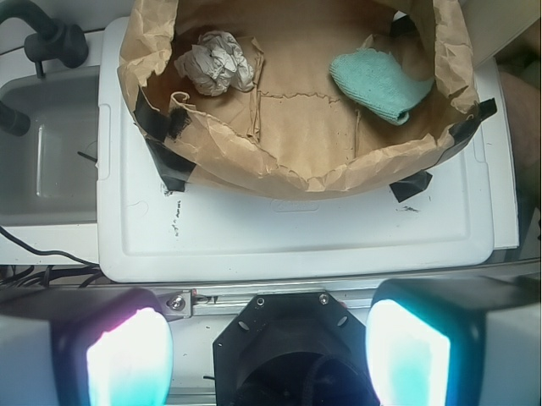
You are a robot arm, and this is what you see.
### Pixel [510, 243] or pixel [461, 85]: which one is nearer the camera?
pixel [461, 85]

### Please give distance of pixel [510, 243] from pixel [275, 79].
0.314 m

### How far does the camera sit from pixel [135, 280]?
0.298 m

